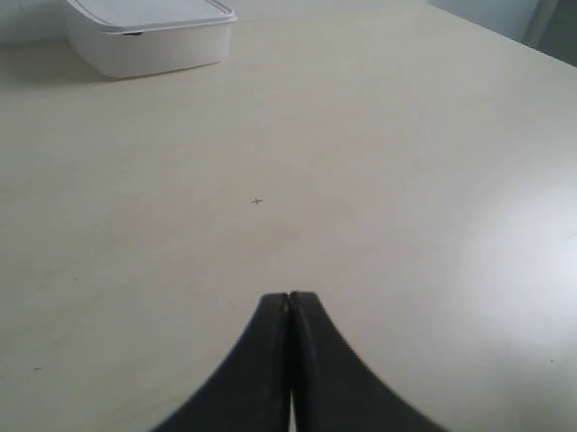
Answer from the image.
In terms of distance to the camera, between the white container at pixel (149,28) and the spot at (270,311) the larger belongs to the white container at pixel (149,28).
From where the picture was taken, the spot at (4,408) is about twenty-six centimetres away.
Between the spot at (282,332) and the spot at (36,137), the one lying at greater depth is the spot at (36,137).
The distance separating the spot at (202,57) and the white container at pixel (149,28) is roughly nine centimetres.
The z-distance from the camera to the spot at (410,320) is thirty-five centimetres.
The estimated distance from the spot at (410,320) to the spot at (36,137) is thirty-six centimetres.
Measured from the camera, the spot at (202,57) is sixty centimetres away.
The photo places the spot at (300,243) at a depth of thirty-nine centimetres.
